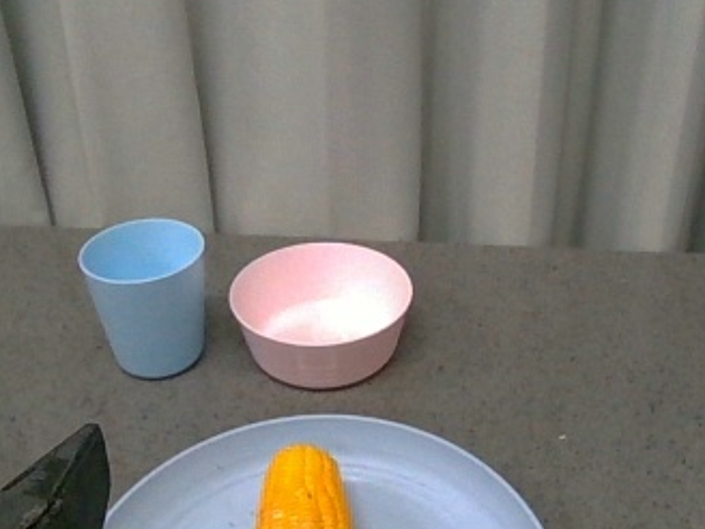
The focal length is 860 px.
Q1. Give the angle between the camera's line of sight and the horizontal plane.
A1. approximately 31 deg

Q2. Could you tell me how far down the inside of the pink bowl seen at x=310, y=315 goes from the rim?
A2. approximately 3.9 cm

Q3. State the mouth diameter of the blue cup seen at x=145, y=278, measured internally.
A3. approximately 7.3 cm

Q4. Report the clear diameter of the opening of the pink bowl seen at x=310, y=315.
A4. approximately 11.4 cm

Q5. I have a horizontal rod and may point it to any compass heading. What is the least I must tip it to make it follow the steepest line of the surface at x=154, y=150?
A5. approximately 86 deg

